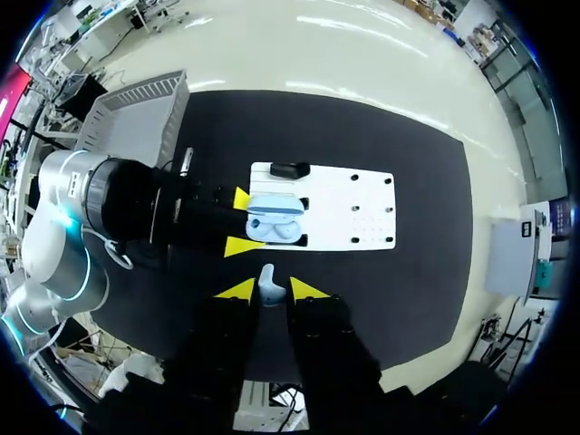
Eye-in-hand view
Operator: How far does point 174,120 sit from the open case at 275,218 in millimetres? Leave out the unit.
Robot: 333
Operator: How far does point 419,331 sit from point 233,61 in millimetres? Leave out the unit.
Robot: 805
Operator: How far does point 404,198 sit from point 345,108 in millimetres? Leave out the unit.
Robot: 245
